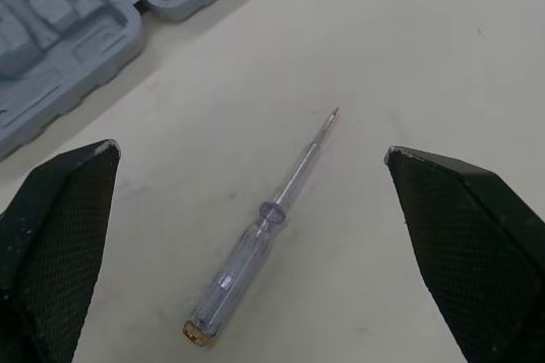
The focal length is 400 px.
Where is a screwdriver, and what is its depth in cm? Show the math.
Location: (243, 262)
Endpoints: (193, 341), (335, 120)
Size in pixels = √((335 − 193)² + (341 − 120)²) = 263 px
Real size ≈ 12.6 cm
Depth = focal length × real size / size in pixels = 400 × 12.6 / 263 = 19.2 cm
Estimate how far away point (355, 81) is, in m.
0.214
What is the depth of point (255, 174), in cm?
20.1
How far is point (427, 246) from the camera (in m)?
0.083
